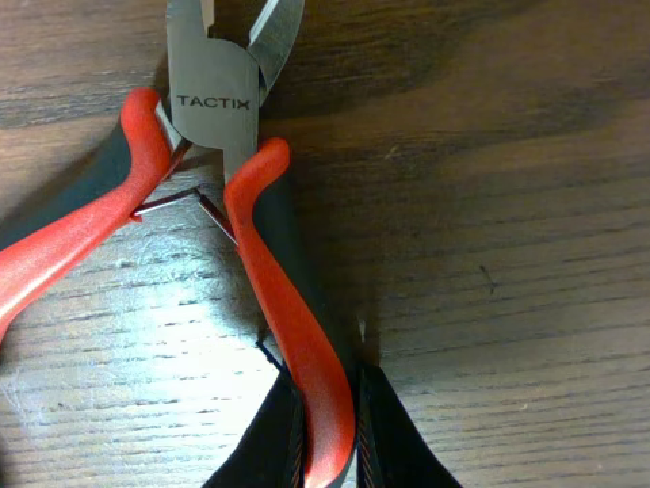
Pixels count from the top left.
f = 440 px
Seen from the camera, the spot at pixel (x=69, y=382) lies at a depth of 9.6 cm.
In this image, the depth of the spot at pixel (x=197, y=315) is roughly 8.9 cm.
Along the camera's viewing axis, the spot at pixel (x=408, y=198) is 7.9 cm out.
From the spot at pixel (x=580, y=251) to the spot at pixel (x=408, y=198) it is 3.5 cm.
